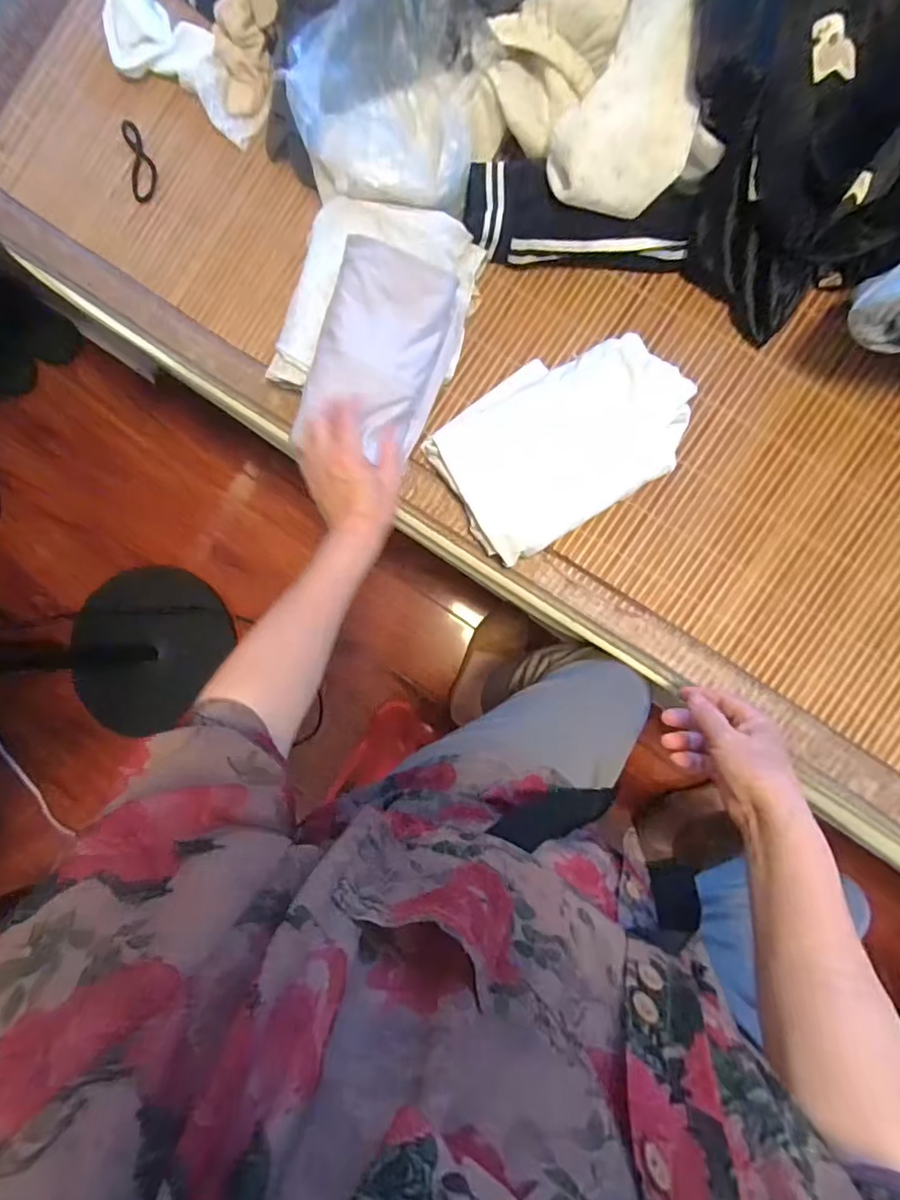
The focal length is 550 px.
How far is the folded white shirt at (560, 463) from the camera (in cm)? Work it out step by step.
Endpoints: (468, 519), (693, 382)
Physical span ≈ 27.4 cm
Apparent span = sqrt((693 - 468)^2 + (519 - 382)^2) = 263 px
Depth = focal length * physical span / apparent span = 550 * 27.4 / 263 = 57.3 cm
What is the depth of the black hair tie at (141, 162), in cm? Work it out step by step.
Endpoints: (130, 120), (145, 204)
Physical span ≈ 10.3 cm
Apparent span = sqrt((145 - 130)^2 + (204 - 120)^2) = 85 px
Depth = focal length * physical span / apparent span = 550 * 10.3 / 85 = 66.6 cm
